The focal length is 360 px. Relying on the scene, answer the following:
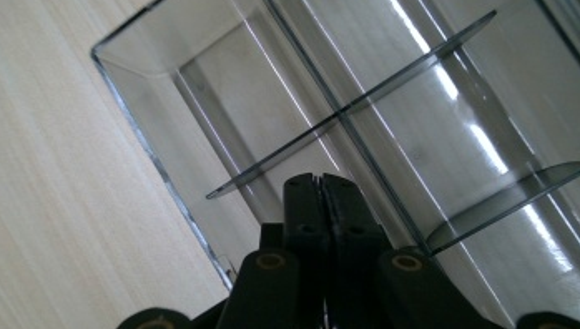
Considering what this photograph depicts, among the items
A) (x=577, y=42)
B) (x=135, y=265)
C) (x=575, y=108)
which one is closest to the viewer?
(x=577, y=42)

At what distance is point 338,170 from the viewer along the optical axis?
15.5cm

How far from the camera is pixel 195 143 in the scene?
165 millimetres

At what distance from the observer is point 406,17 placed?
0.490 ft

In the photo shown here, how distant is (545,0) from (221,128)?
12.2 cm

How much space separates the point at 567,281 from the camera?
14.1cm

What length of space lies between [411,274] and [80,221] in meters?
0.168

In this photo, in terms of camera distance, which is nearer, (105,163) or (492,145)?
(492,145)

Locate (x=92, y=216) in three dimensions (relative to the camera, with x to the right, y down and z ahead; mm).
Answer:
(-98, 26, 174)

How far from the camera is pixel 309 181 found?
113 mm

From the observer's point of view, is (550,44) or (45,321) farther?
(45,321)

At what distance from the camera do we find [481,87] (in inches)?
5.71

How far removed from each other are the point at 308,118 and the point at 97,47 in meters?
0.083

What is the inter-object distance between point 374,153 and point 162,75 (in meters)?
0.103

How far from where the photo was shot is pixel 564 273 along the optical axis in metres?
0.141

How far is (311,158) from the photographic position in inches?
6.16

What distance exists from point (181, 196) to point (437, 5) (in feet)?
0.407

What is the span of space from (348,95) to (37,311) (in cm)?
18.8

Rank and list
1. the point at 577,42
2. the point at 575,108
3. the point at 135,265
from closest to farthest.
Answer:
the point at 577,42
the point at 575,108
the point at 135,265

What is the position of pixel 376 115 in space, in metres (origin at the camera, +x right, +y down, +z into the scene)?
(0.036, -0.020, 0.152)

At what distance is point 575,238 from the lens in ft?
0.461

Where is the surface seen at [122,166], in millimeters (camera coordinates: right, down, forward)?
(-81, 1, 171)

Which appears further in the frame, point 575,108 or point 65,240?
point 65,240
